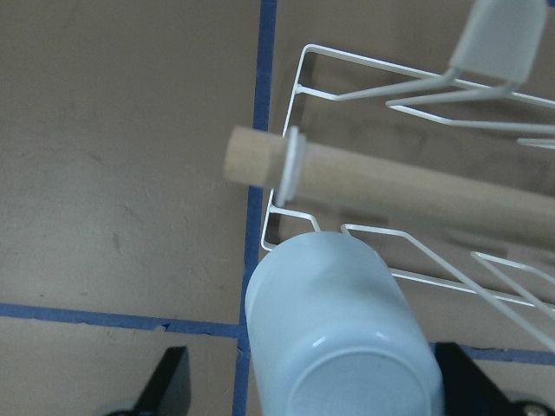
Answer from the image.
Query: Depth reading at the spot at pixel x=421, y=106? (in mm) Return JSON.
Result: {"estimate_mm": 257}
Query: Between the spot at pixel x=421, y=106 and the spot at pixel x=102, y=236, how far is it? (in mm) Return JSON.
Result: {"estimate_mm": 229}
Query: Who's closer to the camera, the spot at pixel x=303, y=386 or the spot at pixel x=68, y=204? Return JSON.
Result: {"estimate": "spot at pixel x=303, y=386"}
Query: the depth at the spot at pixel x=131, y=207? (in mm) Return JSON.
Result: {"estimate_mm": 273}
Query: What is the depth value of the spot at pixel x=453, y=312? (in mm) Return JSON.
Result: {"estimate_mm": 280}
